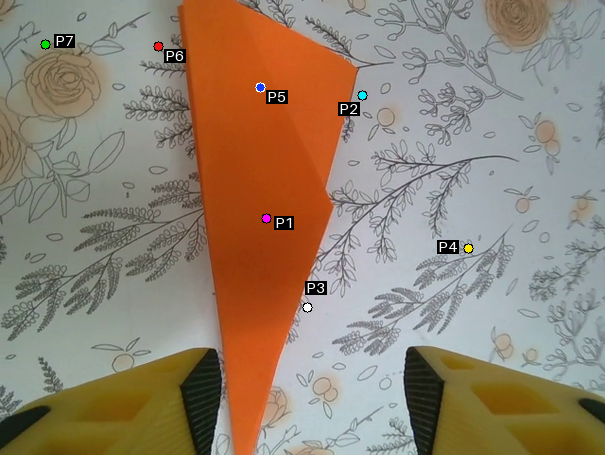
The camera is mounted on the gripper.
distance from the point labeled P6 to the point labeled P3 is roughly 0.13 meters
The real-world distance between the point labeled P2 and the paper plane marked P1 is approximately 0.07 meters.
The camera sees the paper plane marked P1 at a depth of 0.16 meters.
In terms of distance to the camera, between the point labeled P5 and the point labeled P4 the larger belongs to the point labeled P4.
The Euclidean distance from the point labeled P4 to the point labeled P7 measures 0.21 meters.
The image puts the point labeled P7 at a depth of 0.14 meters.
